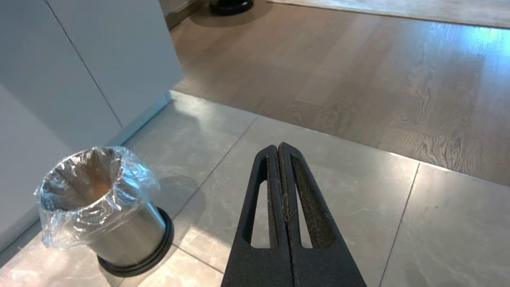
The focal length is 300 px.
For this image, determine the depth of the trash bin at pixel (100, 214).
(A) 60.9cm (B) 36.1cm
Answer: A
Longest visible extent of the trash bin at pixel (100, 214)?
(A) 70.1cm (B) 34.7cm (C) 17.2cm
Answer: B
